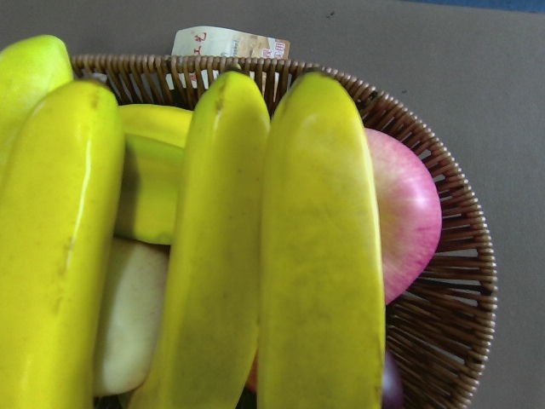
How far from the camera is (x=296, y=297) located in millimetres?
104

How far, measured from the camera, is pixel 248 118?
0.480ft

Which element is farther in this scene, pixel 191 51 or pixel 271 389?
pixel 191 51

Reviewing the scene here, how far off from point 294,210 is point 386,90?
16.2cm

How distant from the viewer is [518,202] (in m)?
0.231

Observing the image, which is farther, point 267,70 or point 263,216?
point 267,70

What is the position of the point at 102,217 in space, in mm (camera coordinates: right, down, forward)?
(-62, 5, 144)

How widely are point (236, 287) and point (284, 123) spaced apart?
0.207ft

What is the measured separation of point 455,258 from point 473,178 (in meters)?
0.061

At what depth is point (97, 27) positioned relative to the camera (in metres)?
0.254

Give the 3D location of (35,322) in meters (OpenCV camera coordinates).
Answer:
(-0.076, 0.038, 0.126)

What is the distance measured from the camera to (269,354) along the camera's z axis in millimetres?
107

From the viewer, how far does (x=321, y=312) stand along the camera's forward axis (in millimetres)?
101

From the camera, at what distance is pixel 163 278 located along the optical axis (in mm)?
175

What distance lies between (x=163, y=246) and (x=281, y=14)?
0.162m

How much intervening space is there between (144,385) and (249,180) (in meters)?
0.102

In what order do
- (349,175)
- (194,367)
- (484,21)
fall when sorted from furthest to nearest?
(484,21) → (194,367) → (349,175)

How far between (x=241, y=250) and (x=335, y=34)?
16.4 centimetres

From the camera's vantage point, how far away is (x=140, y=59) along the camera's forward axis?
20.3cm

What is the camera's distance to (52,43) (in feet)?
0.615

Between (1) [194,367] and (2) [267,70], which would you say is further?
(2) [267,70]

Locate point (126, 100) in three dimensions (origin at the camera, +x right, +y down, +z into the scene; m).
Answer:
(-0.082, -0.057, 0.221)

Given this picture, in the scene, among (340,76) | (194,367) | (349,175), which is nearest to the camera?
(349,175)
